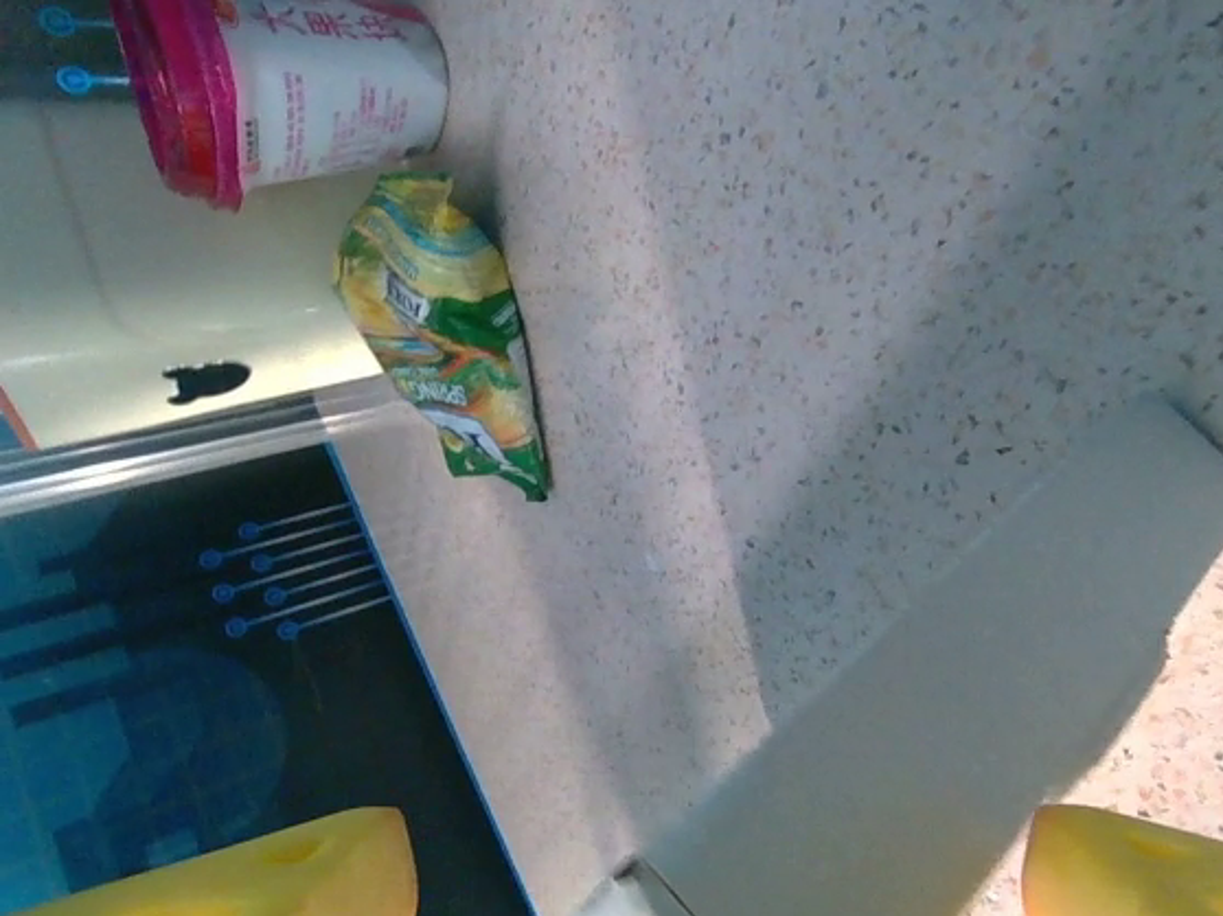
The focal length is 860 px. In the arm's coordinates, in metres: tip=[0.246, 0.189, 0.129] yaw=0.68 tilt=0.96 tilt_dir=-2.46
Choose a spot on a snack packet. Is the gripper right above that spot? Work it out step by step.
Snack packet: pixel (421, 275)
Where the gripper would land: (717, 853)
Error right in the picture ≈ -0.302 m
Error up in the picture ≈ 0.014 m
Picture right, in the arm's axes = (cos(yaw), sin(yaw)) = (cos(0.68), sin(0.68)) = (0.778, 0.629)
Picture up, in the arm's axes = (-sin(yaw), cos(yaw)) = (-0.629, 0.778)
Move = error right × picture right + error up × picture up = -0.302 × (0.778, 0.629) + 0.014 × (-0.629, 0.778) = (-0.244, -0.179) m
Target = tip + move = (0.246, 0.189) + (-0.244, -0.179) = (0.002, 0.010) m
Distance to move = √((-0.244)² + (-0.179)²) = 0.303 m
Lined up (within 0.02 m)? 0.303 ≥ 0.02, so no
